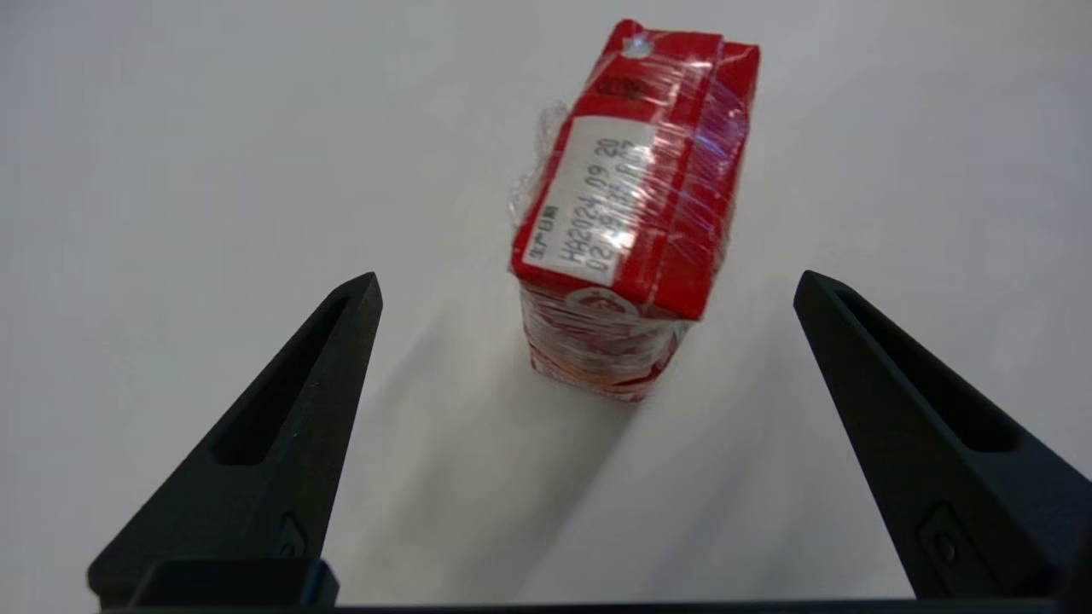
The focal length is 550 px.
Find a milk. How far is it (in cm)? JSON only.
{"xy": [636, 205], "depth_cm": 8.3}
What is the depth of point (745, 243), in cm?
17.2
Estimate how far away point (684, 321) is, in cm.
8.5
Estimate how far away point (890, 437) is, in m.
0.09
